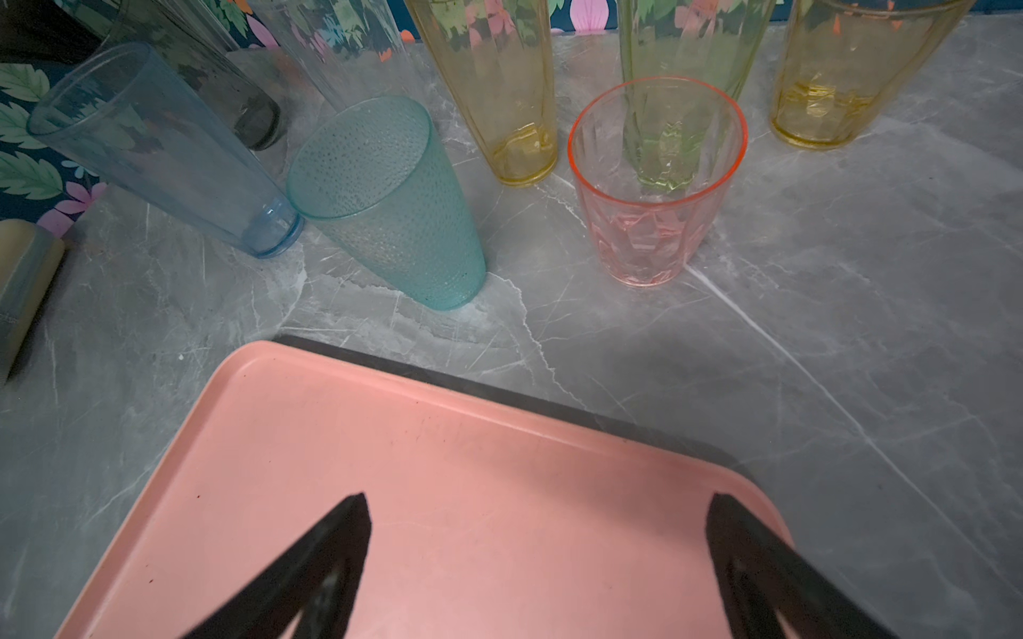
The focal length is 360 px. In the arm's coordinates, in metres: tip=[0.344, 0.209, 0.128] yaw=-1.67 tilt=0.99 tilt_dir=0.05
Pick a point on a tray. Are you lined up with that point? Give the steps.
Tray: pixel (537, 522)
Where the gripper would land if it went straight down: (579, 519)
Offset right in the picture ≈ -0.022 m
Offset up in the picture ≈ -0.001 m
Picture right, in the arm's axes = (cos(yaw), sin(yaw)) = (cos(-1.67), sin(-1.67)) = (-0.099, -0.995)
Picture up, in the arm's axes = (-sin(yaw), cos(yaw)) = (0.995, -0.099)
Move = offset right × picture right + offset up × picture up = -0.022 × (-0.099, -0.995) + (-0.001) × (0.995, -0.099) = (0.001, 0.022) m
Goal = tip + move = (0.344, 0.209) + (0.001, 0.022) = (0.345, 0.231) m
Distance to move = √(0.001² + 0.022²) = 0.022 m
Lined up (within 0.02 m)? 0.022 ≥ 0.02, so no
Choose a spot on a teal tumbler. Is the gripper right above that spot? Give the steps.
Teal tumbler: pixel (421, 243)
Where the gripper would land if it went straight down: (579, 519)
Offset right in the picture ≈ -0.066 m
Offset up in the picture ≈ 0.121 m
Picture right, in the arm's axes = (cos(yaw), sin(yaw)) = (cos(-1.67), sin(-1.67)) = (-0.099, -0.995)
Picture up, in the arm's axes = (-sin(yaw), cos(yaw)) = (0.995, -0.099)
Move = offset right × picture right + offset up × picture up = -0.066 × (-0.099, -0.995) + 0.121 × (0.995, -0.099) = (0.127, 0.054) m
Goal = tip + move = (0.344, 0.209) + (0.127, 0.054) = (0.471, 0.263) m
Distance to move = √(0.127² + 0.054²) = 0.138 m
Lined up (within 0.02 m)? 0.138 ≥ 0.02, so no
